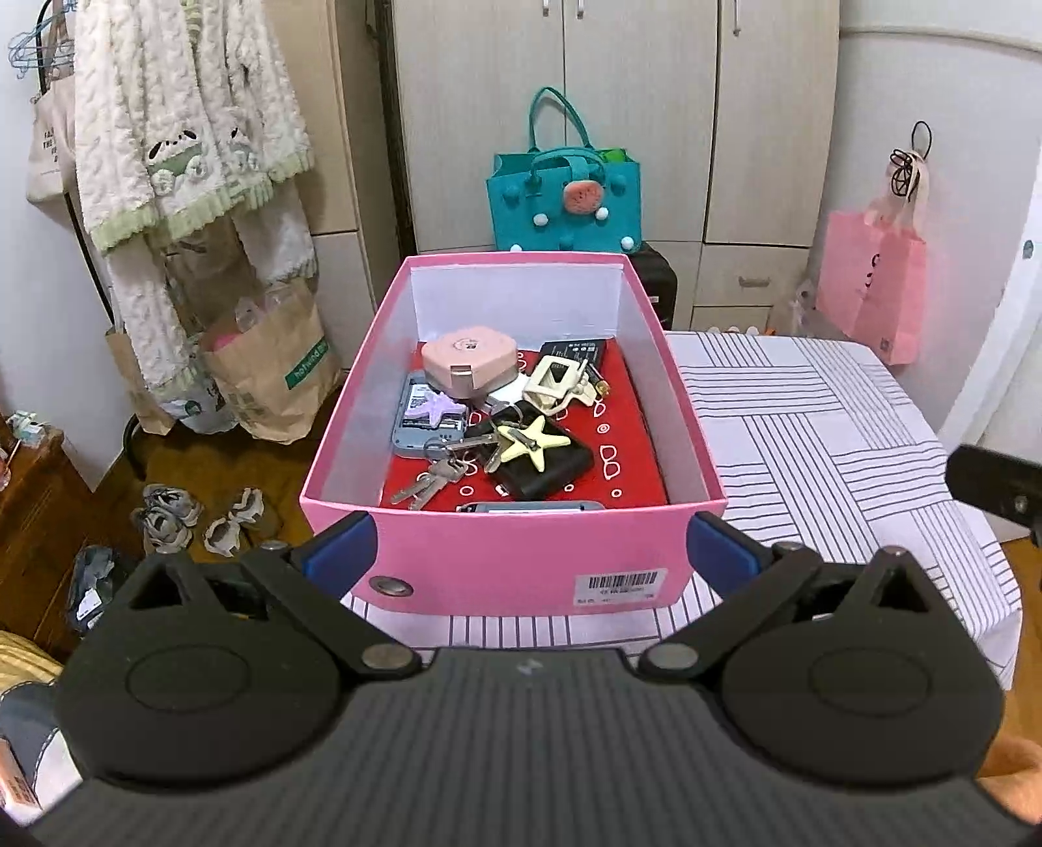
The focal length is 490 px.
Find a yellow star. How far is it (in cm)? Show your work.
Pixel: (544, 442)
Edges: (503, 453), (567, 437)
Size in pixels = √((567 − 503)² + (453 − 437)²) = 66 px
True size ≈ 4.7 cm
Depth = focal length × true size / size in pixels = 490 × 4.7 / 66 = 34.9 cm
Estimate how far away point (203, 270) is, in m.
1.150
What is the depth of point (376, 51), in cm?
102.1
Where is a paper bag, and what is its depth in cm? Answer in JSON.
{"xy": [277, 374], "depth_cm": 104.2}
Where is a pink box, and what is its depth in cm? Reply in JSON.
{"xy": [519, 565], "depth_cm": 23.8}
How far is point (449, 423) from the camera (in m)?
0.391
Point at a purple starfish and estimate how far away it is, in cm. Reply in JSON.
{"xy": [436, 407], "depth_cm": 39.0}
